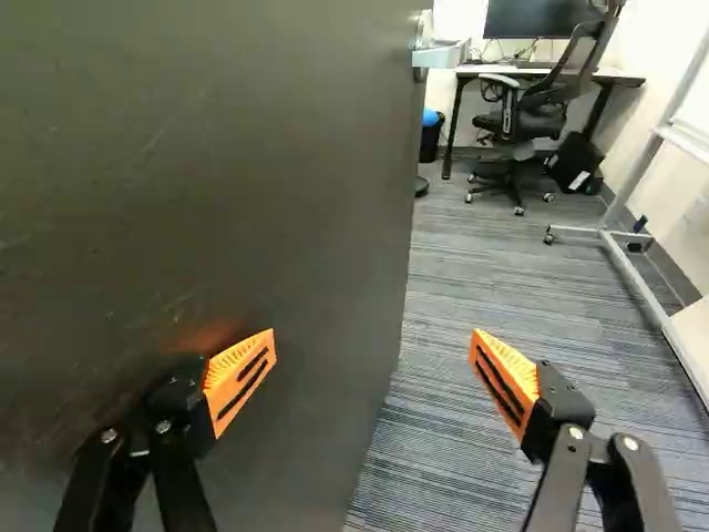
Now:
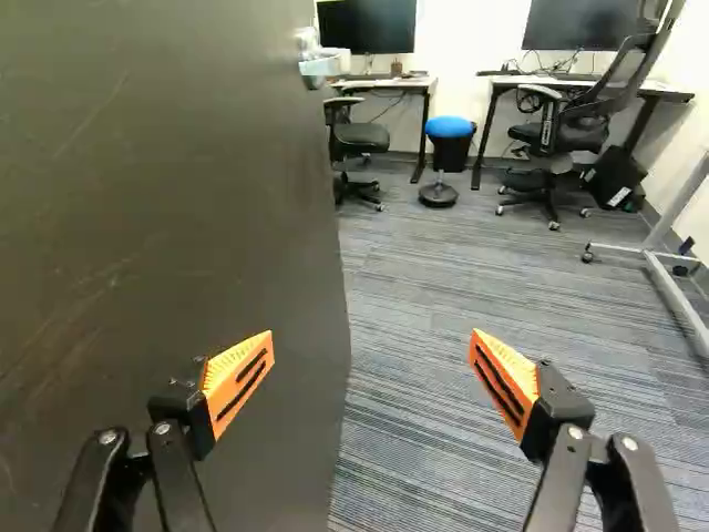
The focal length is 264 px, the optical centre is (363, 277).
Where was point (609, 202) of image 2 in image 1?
[570, 186]
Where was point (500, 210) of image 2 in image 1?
[469, 197]
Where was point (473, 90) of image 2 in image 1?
[442, 80]
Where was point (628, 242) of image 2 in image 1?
[585, 222]
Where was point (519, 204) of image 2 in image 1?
[486, 191]
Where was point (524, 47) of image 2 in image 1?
[486, 35]
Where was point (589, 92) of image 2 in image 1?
[545, 80]
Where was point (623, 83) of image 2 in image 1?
[576, 70]
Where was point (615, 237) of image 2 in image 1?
[575, 219]
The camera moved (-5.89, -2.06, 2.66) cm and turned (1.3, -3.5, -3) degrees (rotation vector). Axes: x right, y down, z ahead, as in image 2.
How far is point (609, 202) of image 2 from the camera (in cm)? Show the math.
Match in image 1: (570, 186)
Lens distortion: small
Without the rotation = (570, 186) rotated by (-1.3, 3.5, 3) degrees = (600, 200)
Parallax in x = 600 - 609 = -9 px, too small to triangulate
Estimated depth ≈ 195.3 cm
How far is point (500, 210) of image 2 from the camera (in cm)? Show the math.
Match in image 1: (469, 197)
Lens distortion: small
Without the rotation = (469, 197) rotated by (-1.3, 3.5, 3) degrees = (491, 208)
Parallax in x = 491 - 500 = -9 px, too small to triangulate
Estimated depth ≈ 198.2 cm
